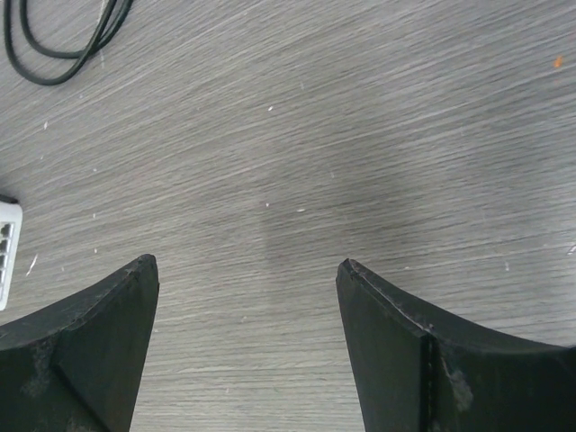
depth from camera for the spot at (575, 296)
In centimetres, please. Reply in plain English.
Maybe 17.5 cm.
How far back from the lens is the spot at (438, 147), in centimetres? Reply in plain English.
Around 19.7 cm.
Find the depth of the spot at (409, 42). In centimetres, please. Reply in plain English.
20.4 cm.
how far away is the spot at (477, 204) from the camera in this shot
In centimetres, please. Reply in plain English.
Around 19.0 cm.
